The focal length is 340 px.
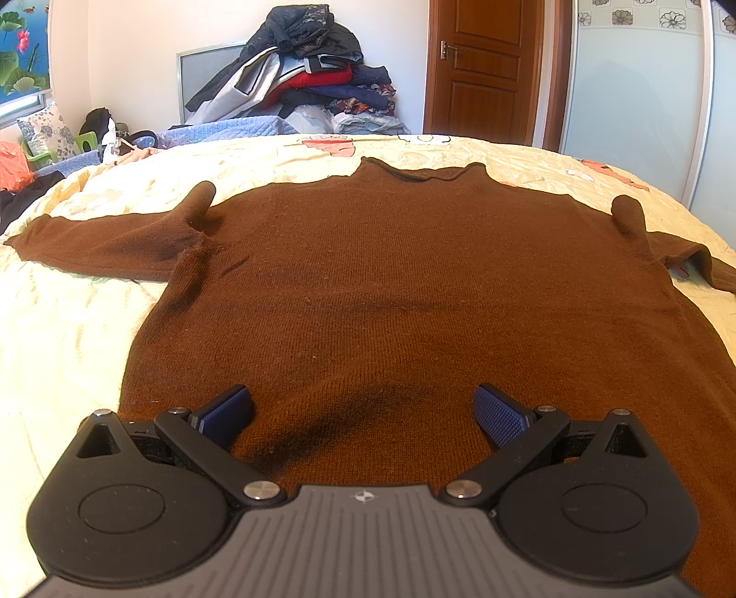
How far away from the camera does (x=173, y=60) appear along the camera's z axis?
173.6cm

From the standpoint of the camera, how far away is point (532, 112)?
2.139 m

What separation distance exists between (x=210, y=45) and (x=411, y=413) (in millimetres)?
2675

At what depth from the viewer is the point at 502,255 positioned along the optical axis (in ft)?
0.797

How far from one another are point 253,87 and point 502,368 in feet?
6.020

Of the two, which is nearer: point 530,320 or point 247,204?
point 530,320

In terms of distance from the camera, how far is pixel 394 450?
123 mm

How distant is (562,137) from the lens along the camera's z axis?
122.1 centimetres

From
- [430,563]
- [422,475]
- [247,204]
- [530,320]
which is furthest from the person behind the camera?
[247,204]

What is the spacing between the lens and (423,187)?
13.82 inches

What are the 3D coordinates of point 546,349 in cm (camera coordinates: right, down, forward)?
(9.7, 2.3, 16.4)

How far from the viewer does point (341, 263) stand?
229 mm

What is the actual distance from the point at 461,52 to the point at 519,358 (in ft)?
8.377

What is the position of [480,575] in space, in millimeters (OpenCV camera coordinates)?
(17, 40, 37)

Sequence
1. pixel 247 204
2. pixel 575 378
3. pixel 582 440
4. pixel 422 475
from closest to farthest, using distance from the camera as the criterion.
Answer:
pixel 582 440 < pixel 422 475 < pixel 575 378 < pixel 247 204

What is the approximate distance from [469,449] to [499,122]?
271.1 centimetres

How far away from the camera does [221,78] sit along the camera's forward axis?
1.636 meters

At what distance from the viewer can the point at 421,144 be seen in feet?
1.815

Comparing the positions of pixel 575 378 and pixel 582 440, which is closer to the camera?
pixel 582 440

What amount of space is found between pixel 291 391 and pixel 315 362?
0.019m

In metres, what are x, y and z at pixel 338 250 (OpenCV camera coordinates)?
(-0.018, -0.040, 0.243)

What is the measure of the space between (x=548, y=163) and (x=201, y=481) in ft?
2.212

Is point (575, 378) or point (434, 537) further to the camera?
point (575, 378)
